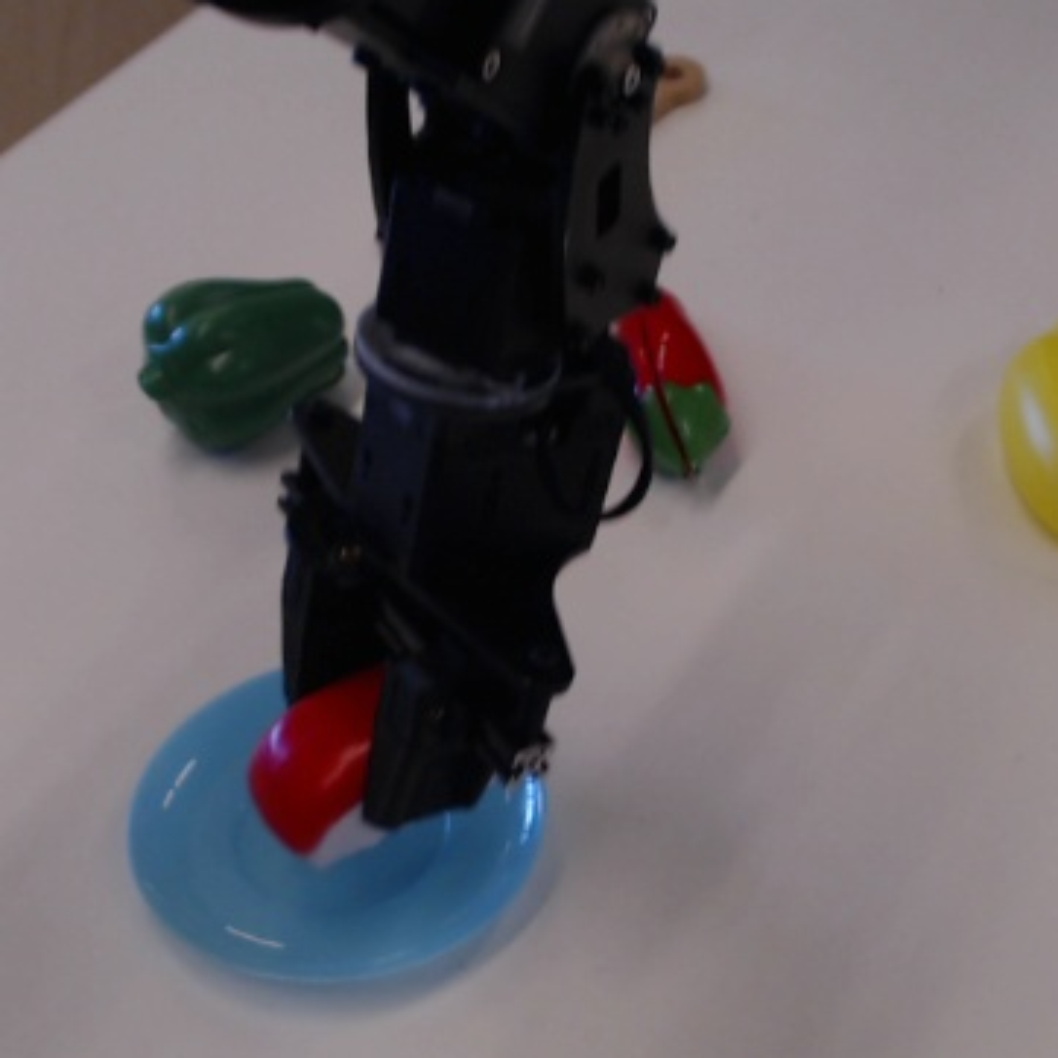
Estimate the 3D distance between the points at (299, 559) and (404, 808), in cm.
5.9
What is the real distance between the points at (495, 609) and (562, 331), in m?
0.06
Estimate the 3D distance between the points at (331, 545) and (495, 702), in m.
0.06
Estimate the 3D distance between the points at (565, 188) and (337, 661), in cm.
14.5
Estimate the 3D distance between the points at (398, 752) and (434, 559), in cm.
4.2
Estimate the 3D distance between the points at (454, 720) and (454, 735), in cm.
0.4
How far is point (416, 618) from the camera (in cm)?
37.6
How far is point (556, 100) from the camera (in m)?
0.29
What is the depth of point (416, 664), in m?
0.36
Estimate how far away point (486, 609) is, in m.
0.35
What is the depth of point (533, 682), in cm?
33.9
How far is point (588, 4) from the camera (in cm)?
28.4
